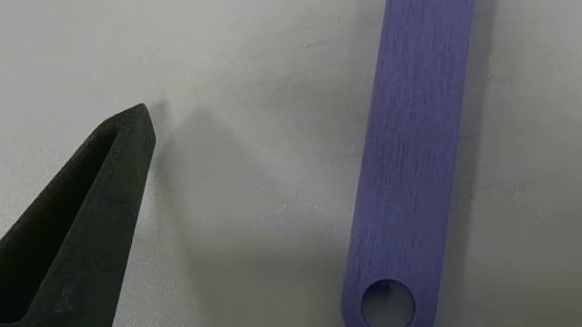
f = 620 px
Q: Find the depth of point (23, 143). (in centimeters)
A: 13.9 cm
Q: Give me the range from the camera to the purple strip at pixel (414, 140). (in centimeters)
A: 12.1 cm
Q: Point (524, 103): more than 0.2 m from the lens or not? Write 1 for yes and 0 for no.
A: 0
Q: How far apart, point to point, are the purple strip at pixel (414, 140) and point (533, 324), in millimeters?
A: 43 mm
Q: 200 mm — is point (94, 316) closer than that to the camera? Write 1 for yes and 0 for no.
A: 1
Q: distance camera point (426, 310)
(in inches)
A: 4.5 in
